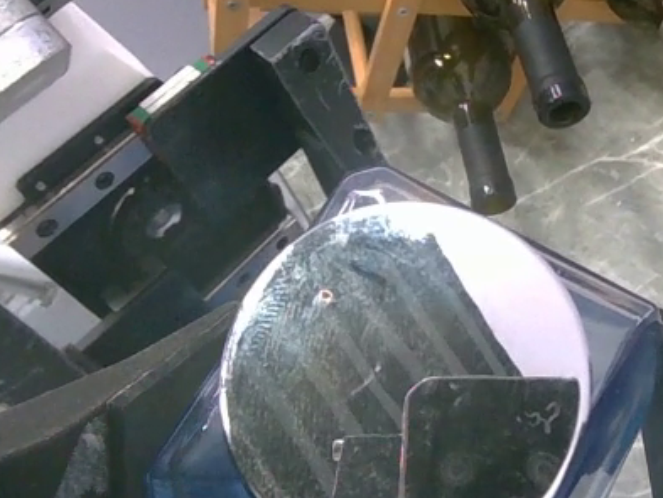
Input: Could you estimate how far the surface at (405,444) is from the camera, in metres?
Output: 0.095 metres
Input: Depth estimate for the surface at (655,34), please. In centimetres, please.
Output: 52.0 centimetres
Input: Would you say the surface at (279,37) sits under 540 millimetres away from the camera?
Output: yes
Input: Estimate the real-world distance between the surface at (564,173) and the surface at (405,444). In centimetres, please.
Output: 47.5 centimetres
